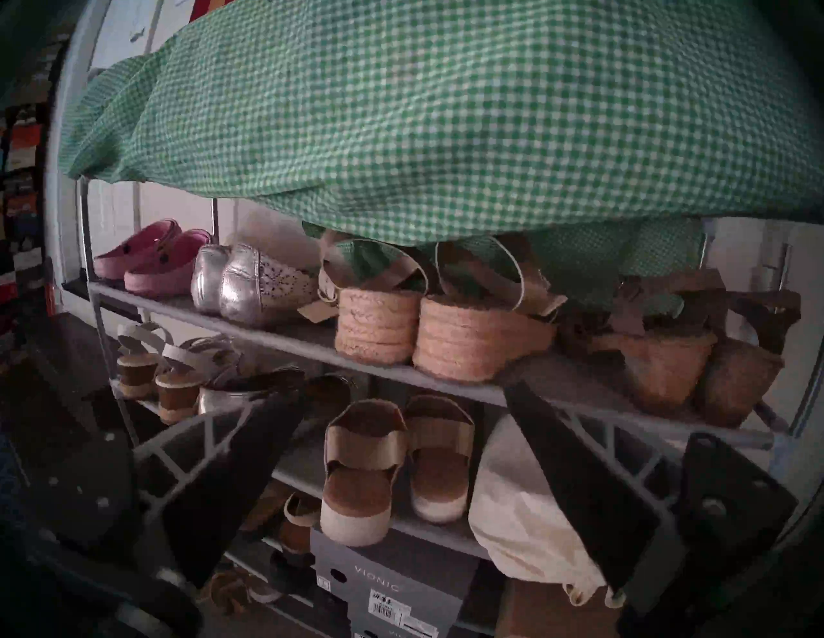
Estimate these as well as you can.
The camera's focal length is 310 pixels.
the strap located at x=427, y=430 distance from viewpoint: 361 millimeters
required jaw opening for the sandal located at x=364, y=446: 70 millimeters
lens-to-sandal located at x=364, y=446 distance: 311 millimeters
